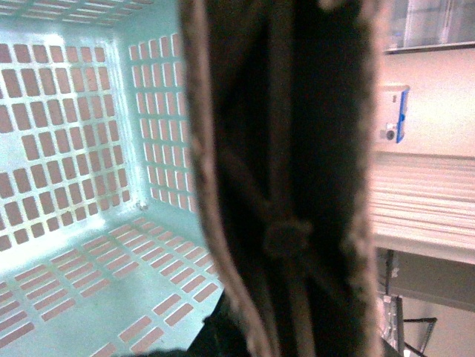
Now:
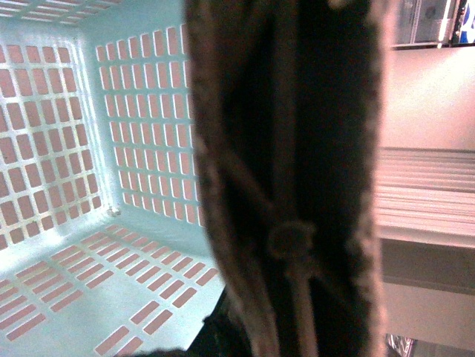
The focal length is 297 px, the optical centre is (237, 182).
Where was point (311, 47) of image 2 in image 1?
on the gripper
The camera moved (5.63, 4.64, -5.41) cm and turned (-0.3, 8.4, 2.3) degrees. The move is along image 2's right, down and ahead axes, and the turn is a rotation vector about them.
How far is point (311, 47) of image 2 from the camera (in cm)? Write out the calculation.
Match in image 1: it moves with the camera, so can't triangulate
Depth ≈ 6.0 cm
